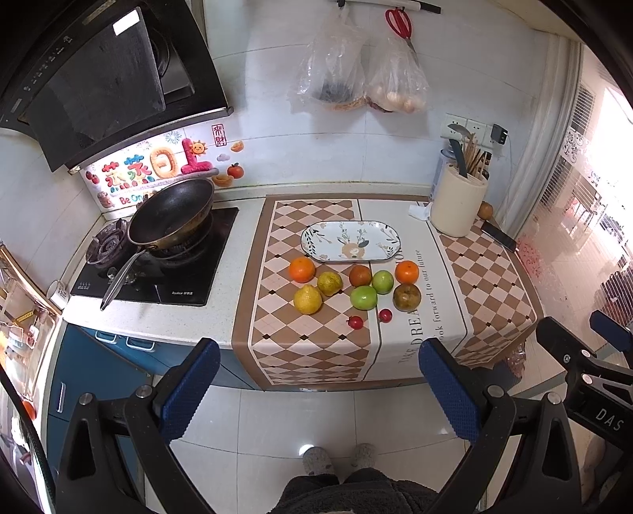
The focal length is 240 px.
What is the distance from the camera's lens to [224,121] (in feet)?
2.048

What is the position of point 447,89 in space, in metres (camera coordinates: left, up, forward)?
(-0.400, 0.554, 0.518)

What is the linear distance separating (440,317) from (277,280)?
0.419 m

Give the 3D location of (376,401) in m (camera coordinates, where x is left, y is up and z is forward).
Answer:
(-0.295, -0.673, 1.074)

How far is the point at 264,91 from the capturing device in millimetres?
560

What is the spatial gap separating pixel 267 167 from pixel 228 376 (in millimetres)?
771

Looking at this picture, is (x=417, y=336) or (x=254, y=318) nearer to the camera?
(x=417, y=336)

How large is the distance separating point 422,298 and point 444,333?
10.7 cm

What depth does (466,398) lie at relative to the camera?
0.210 feet

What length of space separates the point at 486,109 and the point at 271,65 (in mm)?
700

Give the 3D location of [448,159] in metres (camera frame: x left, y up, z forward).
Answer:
(-0.421, 0.353, 0.642)

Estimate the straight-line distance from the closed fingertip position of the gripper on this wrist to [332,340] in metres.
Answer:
0.394

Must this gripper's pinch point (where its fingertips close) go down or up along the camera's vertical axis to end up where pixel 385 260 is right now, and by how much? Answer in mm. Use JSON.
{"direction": "up", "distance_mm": 56}

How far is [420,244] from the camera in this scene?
679mm

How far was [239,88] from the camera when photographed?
54.3 cm

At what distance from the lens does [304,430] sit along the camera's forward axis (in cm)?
99.0

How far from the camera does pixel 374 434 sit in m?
0.962

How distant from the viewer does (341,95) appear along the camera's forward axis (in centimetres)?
49.6

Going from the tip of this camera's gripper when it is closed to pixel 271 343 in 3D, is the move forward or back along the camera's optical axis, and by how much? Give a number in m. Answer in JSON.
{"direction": "forward", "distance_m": 0.372}

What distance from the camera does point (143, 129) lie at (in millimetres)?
515

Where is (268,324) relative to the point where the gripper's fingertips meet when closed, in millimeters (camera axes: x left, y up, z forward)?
(113, -92, 401)

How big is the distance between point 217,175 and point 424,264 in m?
0.757

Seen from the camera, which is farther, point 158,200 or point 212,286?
point 158,200

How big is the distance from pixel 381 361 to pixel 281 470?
856 millimetres

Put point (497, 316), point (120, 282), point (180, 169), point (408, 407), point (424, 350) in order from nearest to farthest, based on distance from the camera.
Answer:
point (424, 350) < point (120, 282) < point (497, 316) < point (180, 169) < point (408, 407)

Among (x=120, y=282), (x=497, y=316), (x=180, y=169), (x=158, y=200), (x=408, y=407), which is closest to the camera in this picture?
(x=120, y=282)

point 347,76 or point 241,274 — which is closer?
point 347,76
